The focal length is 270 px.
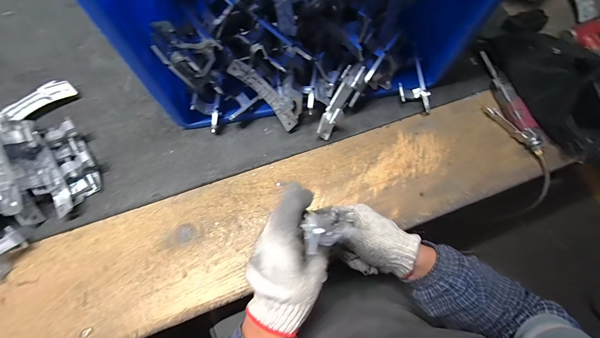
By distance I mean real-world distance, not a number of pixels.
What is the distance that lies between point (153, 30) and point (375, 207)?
0.457 metres

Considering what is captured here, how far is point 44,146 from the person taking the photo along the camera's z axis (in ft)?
1.478

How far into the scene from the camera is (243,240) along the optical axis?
45.1 centimetres

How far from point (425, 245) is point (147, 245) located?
44.0 cm

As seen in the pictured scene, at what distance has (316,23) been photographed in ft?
1.698

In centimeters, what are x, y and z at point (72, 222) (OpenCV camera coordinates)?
(-38.4, 9.1, 45.3)

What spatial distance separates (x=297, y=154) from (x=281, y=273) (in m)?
0.260

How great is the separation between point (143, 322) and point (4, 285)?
22.9 centimetres

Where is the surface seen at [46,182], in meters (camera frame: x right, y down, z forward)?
(-0.409, 0.021, 0.432)

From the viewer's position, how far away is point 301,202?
31.0cm

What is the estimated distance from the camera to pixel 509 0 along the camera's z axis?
24.92 inches

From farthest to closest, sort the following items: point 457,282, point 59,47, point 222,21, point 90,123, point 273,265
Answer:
point 59,47, point 90,123, point 222,21, point 457,282, point 273,265

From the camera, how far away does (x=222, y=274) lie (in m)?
0.431

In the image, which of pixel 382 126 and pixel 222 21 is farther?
pixel 382 126

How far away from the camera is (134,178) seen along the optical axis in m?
0.488

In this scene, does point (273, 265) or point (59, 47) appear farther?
point (59, 47)

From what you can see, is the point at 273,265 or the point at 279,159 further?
the point at 279,159

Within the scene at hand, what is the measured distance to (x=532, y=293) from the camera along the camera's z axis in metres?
0.369

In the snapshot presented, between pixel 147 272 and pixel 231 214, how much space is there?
15.6 centimetres

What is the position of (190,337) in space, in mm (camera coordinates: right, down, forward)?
(-362, 555, 887)

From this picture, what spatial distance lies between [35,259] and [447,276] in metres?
0.632

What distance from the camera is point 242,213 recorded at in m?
0.466

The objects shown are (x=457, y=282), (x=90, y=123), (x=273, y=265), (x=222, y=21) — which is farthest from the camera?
(x=90, y=123)
